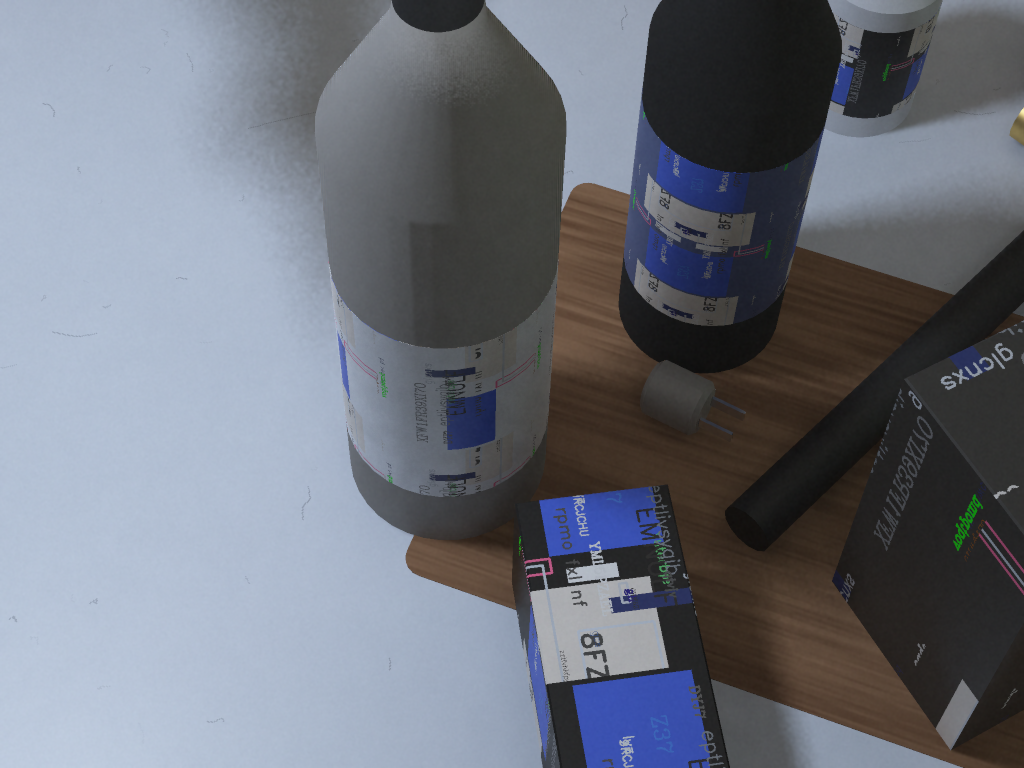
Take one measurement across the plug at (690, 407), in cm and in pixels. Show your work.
Actual span ≈ 2.6 cm
Edges: (680, 430), (705, 378)
Span in pixels = √((705 - 680)² + (430 - 378)²) = 58 px
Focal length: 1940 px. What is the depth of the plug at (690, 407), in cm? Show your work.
Depth = focal length · actual span / span in pixels = 1940 · 2.6 / 58 = 87.0 cm
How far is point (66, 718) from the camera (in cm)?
80.5
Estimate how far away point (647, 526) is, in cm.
77.4
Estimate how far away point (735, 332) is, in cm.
87.3
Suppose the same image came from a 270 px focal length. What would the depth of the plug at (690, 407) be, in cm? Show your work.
Depth = focal length · actual span / span in pixels = 270 · 2.6 / 58 = 12.1 cm
